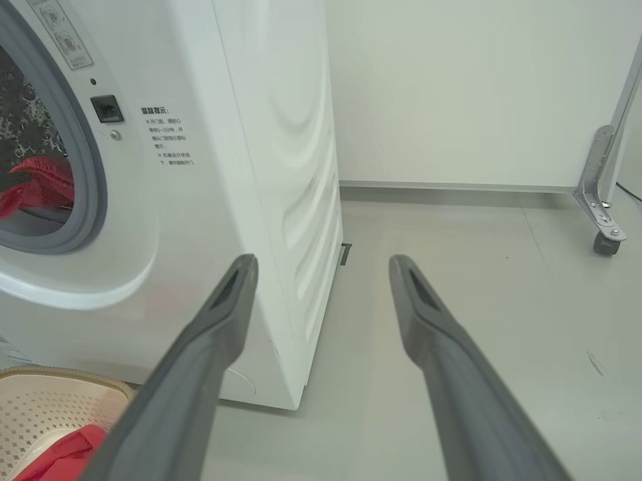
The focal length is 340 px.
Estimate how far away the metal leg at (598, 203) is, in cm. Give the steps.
Actual span ≈ 24.2 cm
Endpoints: (592, 142), (604, 253)
Span in the image = √((604 − 592)² + (253 − 142)²) = 112 px
Depth = focal length × actual span ÷ span in the image = 340 × 24.2 ÷ 112 = 73.5 cm
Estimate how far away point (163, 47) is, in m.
0.20
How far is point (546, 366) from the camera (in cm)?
51.8
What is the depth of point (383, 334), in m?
0.60
